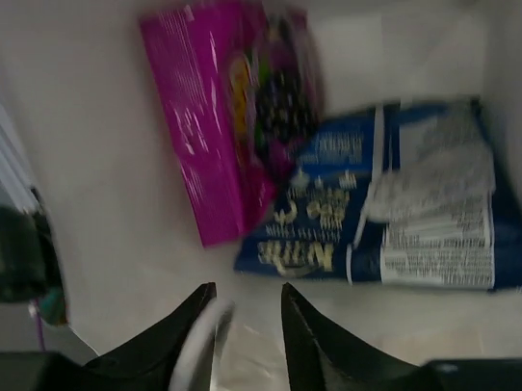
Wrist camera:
Question: Must the end effector translate rightward to align with the magenta packet at (192, 40)? Reply YES or NO.
Answer: NO.

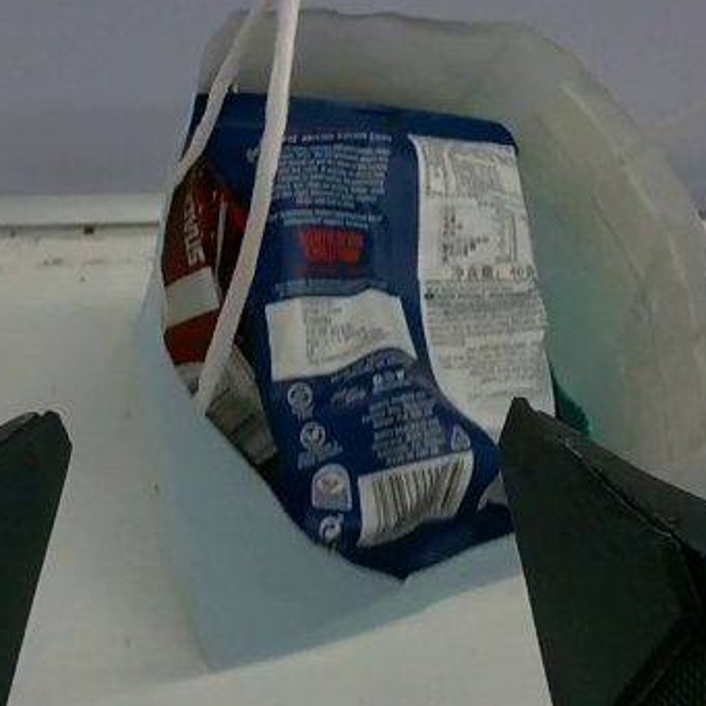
Question: Must the end effector translate rightward to align with the blue packet at (396, 313)? Reply YES or NO.
Answer: YES.

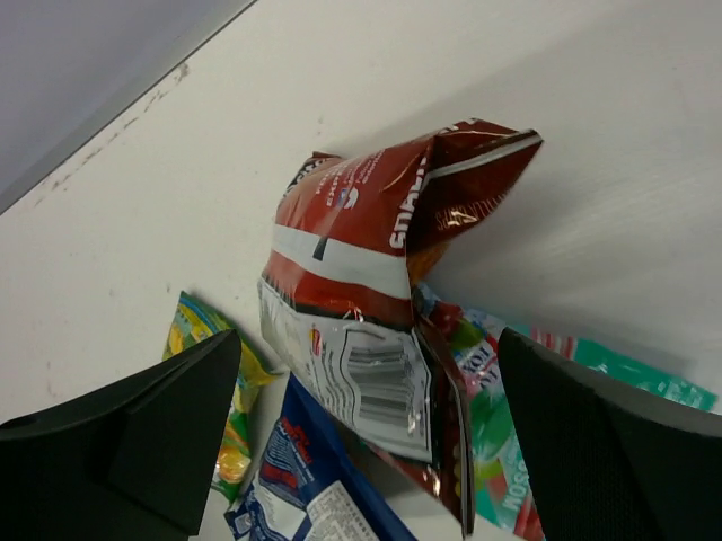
Question: Must the end effector translate rightward to align with the blue-white packet at (307, 493)? Reply YES or NO.
Answer: NO.

